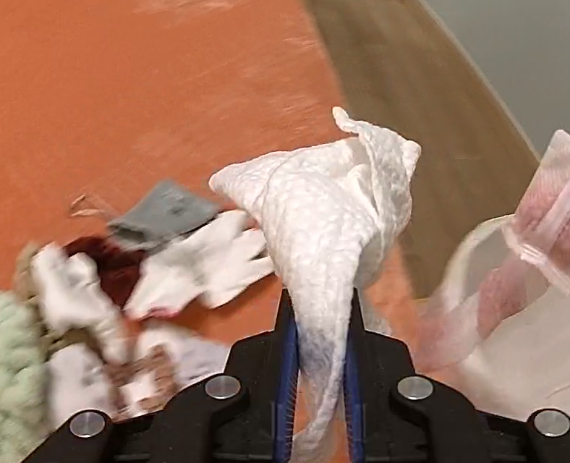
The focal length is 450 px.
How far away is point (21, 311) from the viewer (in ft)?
0.952

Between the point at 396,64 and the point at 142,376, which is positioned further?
the point at 396,64

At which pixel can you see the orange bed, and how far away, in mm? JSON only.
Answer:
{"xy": [28, 78], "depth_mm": 529}

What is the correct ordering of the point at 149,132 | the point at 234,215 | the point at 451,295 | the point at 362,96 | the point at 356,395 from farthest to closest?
the point at 362,96 > the point at 149,132 > the point at 234,215 > the point at 451,295 > the point at 356,395

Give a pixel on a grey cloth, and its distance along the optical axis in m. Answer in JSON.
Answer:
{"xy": [166, 212], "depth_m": 0.426}

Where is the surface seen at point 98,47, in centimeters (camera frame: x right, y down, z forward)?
(-28.3, -26.5, 58.2)

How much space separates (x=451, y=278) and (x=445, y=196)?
2.780 ft

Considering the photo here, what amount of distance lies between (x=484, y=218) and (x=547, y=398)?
752 mm

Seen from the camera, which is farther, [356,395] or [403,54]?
[403,54]

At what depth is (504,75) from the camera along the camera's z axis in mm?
1303

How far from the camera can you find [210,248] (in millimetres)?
385

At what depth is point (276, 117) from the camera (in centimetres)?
52.7

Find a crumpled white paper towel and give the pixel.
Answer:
[332, 223]

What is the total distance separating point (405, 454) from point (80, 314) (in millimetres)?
278

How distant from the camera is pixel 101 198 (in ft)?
1.412

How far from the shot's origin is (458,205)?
1151mm

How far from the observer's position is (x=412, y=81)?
1.461m

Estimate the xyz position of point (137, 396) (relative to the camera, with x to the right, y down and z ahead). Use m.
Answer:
(-0.112, 0.126, 0.309)

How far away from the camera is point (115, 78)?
541 mm

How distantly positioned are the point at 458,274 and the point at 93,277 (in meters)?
0.318
